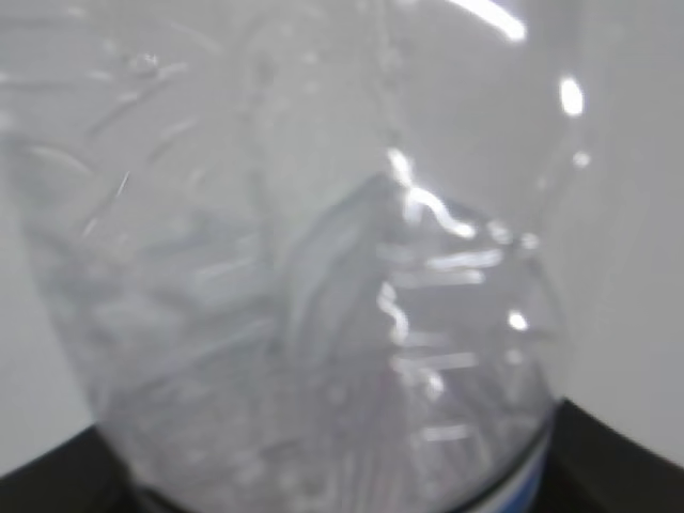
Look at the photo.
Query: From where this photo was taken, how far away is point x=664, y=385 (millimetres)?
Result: approx. 218 mm
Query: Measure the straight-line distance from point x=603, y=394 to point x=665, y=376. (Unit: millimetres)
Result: approx. 25 mm
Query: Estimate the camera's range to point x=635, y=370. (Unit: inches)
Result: approx. 8.8 in
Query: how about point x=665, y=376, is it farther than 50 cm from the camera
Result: no
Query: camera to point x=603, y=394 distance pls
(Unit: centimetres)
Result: approx. 22.6 cm
